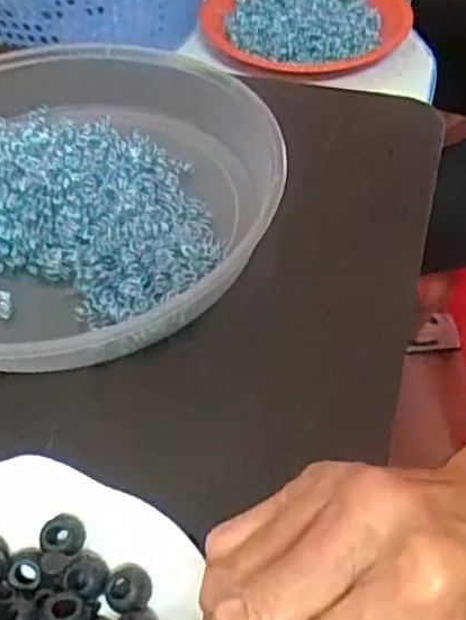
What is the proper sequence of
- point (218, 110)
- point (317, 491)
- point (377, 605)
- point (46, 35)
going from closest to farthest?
point (377, 605)
point (317, 491)
point (218, 110)
point (46, 35)

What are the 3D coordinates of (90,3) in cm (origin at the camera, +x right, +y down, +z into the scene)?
(-11.4, -24.8, 63.2)

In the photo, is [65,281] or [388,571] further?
[65,281]

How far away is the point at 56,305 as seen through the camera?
381 mm

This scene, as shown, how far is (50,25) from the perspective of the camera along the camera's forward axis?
651 mm

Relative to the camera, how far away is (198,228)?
396mm

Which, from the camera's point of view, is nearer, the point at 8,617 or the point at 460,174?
the point at 8,617

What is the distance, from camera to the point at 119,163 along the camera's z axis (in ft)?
1.411

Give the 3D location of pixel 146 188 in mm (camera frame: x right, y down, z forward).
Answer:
(-46, -66, 418)

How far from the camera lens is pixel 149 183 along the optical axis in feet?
1.380

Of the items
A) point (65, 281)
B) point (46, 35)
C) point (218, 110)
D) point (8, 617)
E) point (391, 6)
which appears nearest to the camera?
point (8, 617)

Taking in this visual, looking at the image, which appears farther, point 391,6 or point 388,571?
point 391,6

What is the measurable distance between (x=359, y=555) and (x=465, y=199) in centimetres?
57.9

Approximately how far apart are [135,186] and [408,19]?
16.89 inches

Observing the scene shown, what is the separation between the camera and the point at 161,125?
1.546ft

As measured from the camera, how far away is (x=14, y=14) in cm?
64.6

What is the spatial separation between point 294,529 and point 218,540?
3.3 cm

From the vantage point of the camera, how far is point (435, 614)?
6.92 inches

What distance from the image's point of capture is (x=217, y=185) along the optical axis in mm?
431

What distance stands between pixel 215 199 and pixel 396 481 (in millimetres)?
249

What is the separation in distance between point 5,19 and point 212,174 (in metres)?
0.323

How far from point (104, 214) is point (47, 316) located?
60mm

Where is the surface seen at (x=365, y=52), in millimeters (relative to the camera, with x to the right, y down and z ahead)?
(124, -238, 691)
